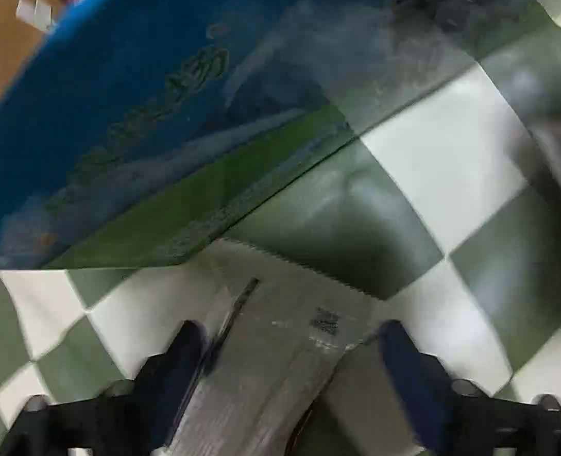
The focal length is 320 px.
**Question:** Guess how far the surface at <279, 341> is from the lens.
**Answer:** Looks like 107 mm.

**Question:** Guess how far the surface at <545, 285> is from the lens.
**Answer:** Looks like 100 mm.

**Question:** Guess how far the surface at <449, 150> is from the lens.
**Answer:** Looks like 112 mm.

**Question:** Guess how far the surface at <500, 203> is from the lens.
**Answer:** Looks like 107 mm.

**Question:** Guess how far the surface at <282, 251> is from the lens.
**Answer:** Looks like 122 mm.

